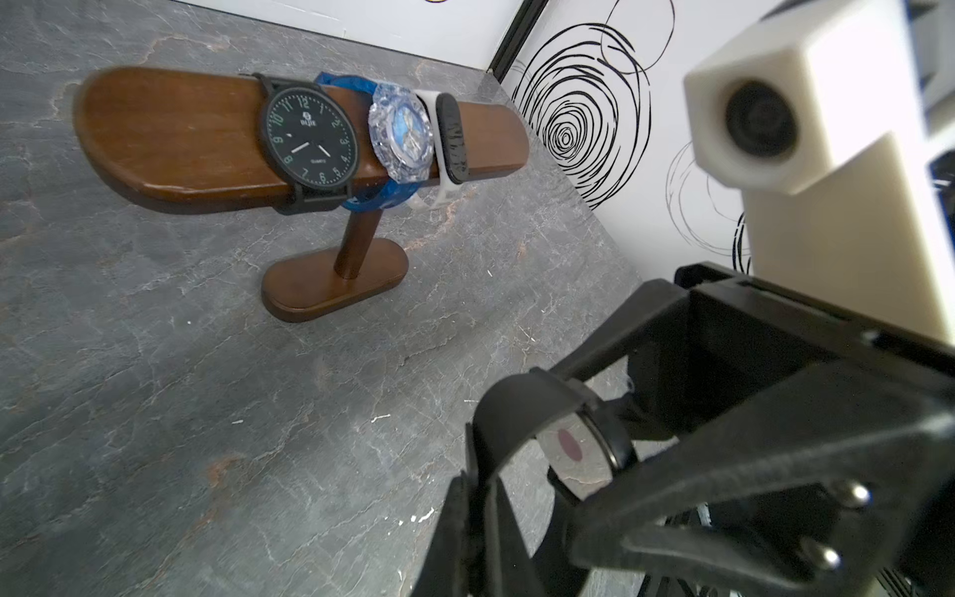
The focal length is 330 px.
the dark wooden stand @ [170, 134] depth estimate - 117 mm
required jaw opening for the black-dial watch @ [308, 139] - 40 mm
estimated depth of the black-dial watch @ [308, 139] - 141 mm
